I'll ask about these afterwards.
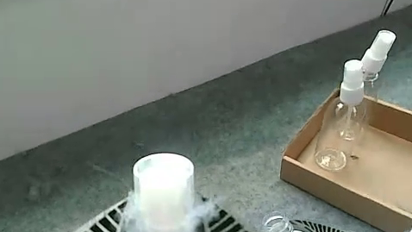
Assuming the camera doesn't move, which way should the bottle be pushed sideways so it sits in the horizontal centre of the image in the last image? Left.
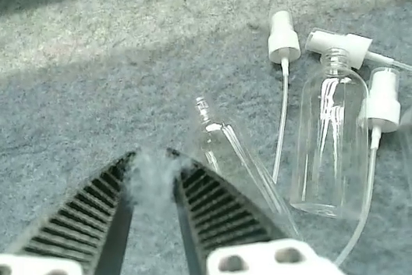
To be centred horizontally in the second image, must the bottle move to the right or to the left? Left.
